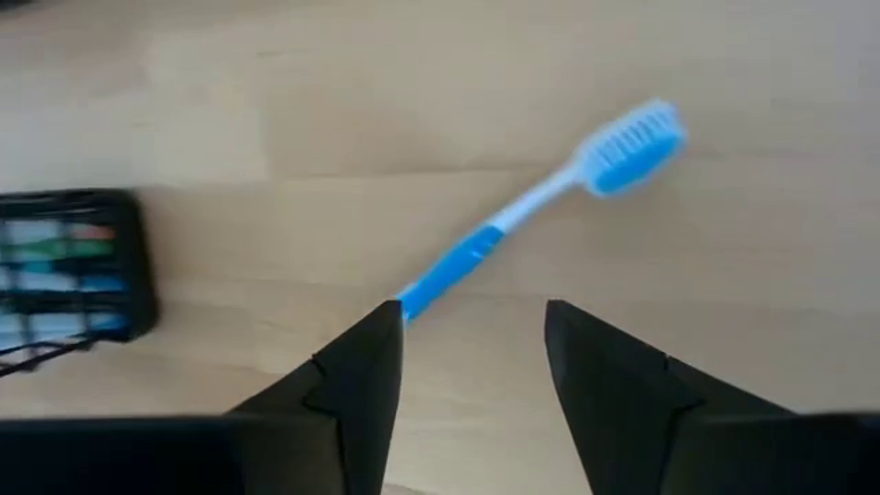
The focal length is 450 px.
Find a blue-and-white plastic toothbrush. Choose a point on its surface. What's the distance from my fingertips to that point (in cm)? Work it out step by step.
Where the fingertips would meet: at (481, 319), depth ≈ 10.9 cm
Blue-and-white plastic toothbrush: at (622, 156), depth ≈ 12.8 cm
Forward = object depth - fingertip depth = 12.8 - 10.9 = 1.9 cm
Right of the fingertips ≈ 4.3 cm
Down from the fingertips ≈ -4.4 cm
Straight-line distance = √(forward² + right² + down²) = √(1.9² + 4.3² + (-4.4)²) = 6.4 cm
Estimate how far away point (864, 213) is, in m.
0.122
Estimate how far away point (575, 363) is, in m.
0.089
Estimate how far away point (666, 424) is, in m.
0.061
